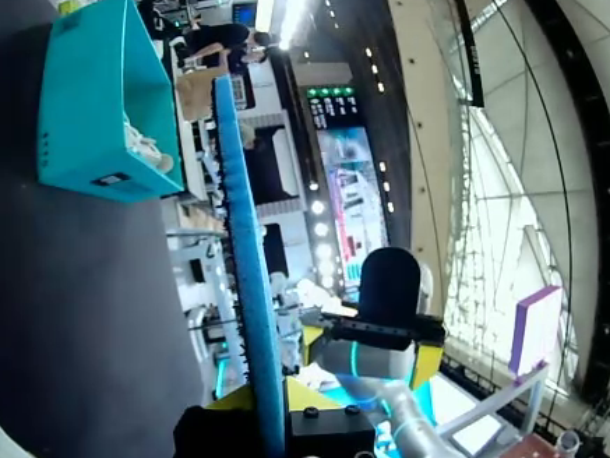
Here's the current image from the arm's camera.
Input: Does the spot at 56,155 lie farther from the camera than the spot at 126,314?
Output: no
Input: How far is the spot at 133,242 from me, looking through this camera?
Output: Roughly 0.596 m.
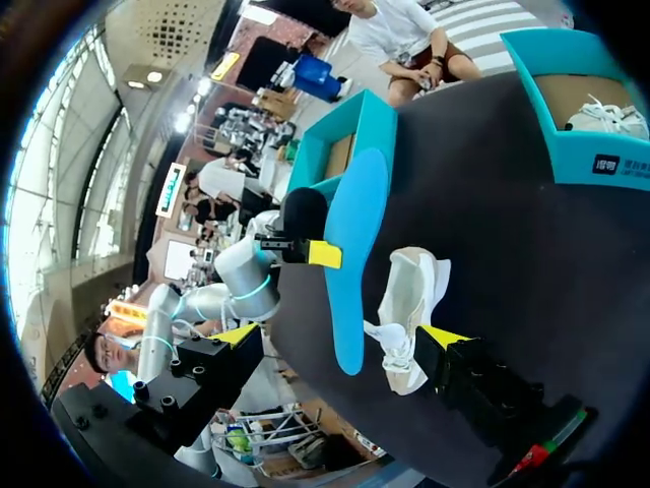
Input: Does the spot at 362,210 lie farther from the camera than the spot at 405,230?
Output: no
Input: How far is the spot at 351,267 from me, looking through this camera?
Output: Roughly 0.210 m.
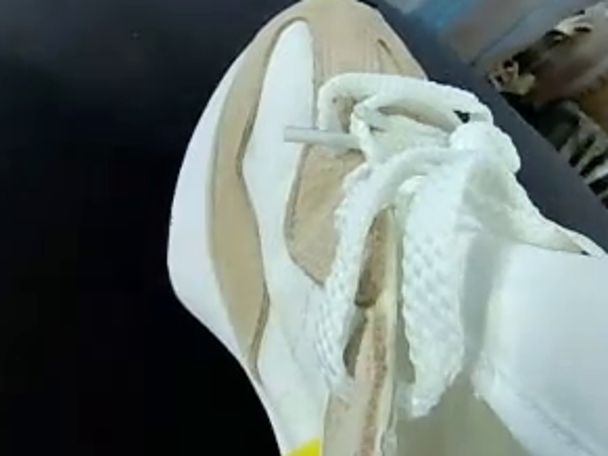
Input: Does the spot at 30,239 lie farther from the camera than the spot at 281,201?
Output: yes
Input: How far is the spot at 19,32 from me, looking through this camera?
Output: Roughly 0.221 m.
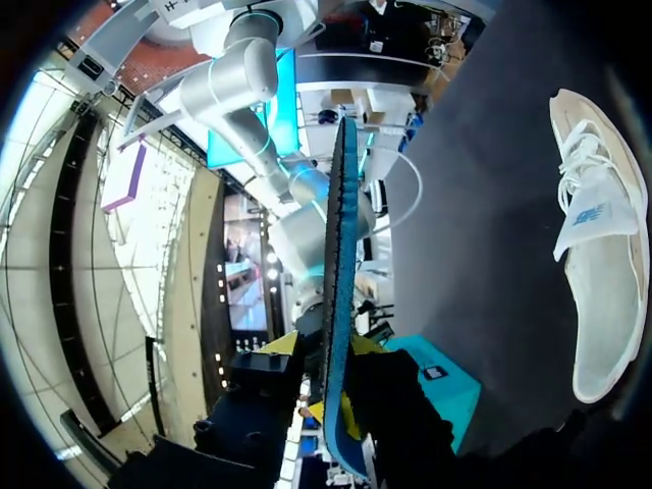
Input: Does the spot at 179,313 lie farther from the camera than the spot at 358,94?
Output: yes
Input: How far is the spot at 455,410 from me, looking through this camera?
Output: Roughly 0.278 m.
